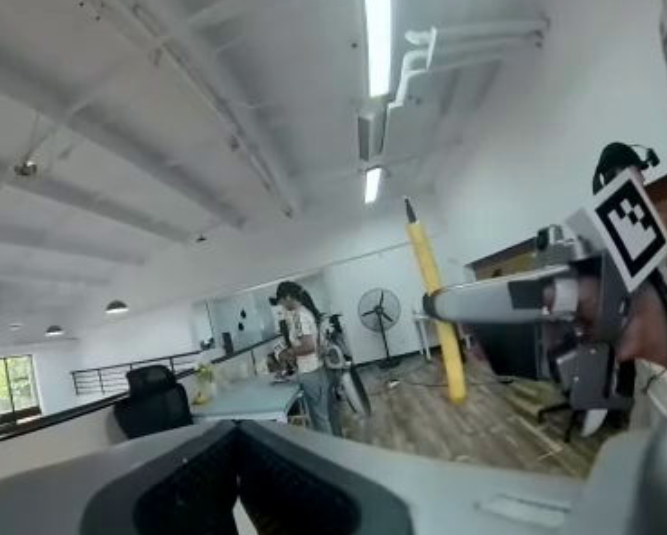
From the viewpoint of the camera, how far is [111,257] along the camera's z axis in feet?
15.635

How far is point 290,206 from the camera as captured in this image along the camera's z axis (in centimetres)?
524.4

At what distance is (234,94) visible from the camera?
2294mm

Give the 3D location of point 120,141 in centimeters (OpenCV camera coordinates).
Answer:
(-230.5, -154.9, 236.5)

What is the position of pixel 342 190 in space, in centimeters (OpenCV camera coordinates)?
(21.9, -157.0, 570.1)

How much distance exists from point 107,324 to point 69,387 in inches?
73.79

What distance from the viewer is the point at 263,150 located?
3282 millimetres

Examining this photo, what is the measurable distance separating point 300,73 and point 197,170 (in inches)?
83.30

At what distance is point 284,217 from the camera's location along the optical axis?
5902 mm

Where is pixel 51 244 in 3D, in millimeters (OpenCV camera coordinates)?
(-5064, -580, 3290)

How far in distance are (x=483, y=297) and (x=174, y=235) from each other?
6247 millimetres

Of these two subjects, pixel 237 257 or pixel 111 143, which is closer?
pixel 111 143

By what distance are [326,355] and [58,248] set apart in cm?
534.3

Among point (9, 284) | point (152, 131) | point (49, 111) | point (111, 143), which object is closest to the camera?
point (49, 111)

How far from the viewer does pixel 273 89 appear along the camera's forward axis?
263.2 cm

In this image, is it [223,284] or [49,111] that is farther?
[223,284]

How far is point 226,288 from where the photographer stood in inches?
223.25

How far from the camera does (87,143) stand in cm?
223.6

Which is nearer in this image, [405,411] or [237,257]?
[405,411]

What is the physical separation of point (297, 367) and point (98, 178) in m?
3.723

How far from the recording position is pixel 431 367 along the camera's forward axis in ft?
14.475

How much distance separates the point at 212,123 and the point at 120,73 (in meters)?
1.084

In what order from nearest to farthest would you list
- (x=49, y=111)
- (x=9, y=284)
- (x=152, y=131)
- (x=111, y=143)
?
1. (x=49, y=111)
2. (x=111, y=143)
3. (x=152, y=131)
4. (x=9, y=284)
